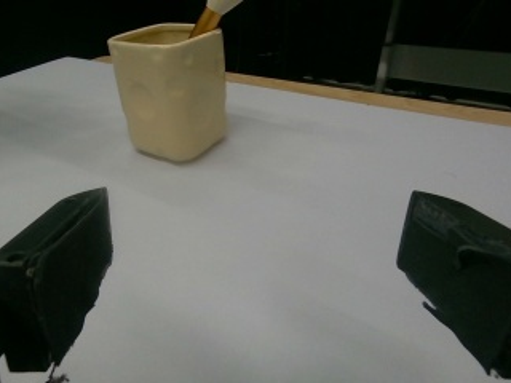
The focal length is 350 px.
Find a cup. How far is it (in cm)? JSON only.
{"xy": [170, 66], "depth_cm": 27.8}
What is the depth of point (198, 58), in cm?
29.0
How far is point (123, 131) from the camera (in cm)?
40.7
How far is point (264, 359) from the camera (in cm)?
17.6
